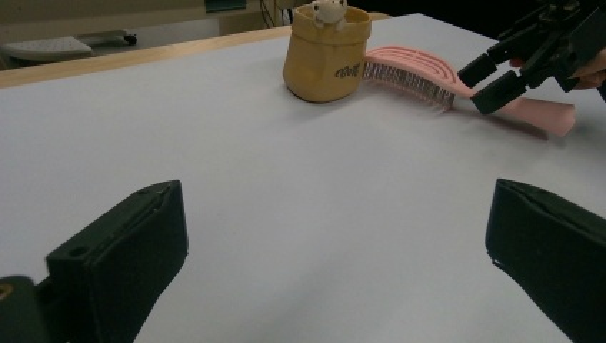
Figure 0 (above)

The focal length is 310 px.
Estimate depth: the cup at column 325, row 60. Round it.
29 centimetres
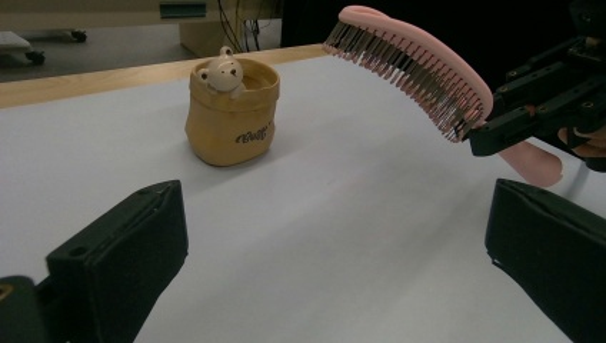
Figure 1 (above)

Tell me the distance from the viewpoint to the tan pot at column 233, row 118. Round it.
26 centimetres
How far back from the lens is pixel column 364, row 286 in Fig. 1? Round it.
23 centimetres
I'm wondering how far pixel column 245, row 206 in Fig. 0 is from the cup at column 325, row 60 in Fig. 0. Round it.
16 centimetres
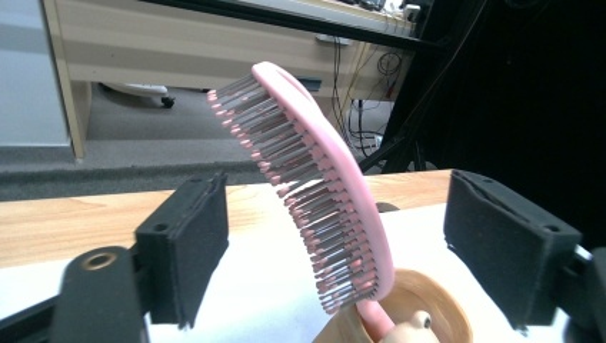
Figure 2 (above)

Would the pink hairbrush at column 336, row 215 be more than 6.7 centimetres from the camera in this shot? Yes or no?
Yes
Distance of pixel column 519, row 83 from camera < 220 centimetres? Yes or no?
Yes
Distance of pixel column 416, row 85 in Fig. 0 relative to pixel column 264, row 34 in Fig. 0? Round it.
29 centimetres
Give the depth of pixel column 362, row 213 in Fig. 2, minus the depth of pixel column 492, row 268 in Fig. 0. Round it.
-8 centimetres
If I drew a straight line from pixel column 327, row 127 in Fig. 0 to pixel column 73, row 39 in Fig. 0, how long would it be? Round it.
180 centimetres
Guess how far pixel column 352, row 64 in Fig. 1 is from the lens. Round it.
57 centimetres
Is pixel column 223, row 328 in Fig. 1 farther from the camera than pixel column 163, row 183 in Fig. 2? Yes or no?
No
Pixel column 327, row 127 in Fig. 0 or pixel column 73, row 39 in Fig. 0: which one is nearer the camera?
Pixel column 327, row 127 in Fig. 0
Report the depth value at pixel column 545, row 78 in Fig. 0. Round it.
26 centimetres
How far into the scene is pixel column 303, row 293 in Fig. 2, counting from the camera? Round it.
27 centimetres
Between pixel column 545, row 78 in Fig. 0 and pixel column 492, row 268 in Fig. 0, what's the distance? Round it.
18 centimetres
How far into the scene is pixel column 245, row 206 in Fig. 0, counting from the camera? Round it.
21 centimetres
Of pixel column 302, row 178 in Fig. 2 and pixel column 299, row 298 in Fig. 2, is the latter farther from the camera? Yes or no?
Yes
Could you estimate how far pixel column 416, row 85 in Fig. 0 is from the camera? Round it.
34 centimetres
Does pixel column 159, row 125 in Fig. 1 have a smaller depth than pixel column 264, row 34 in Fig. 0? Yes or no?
Yes
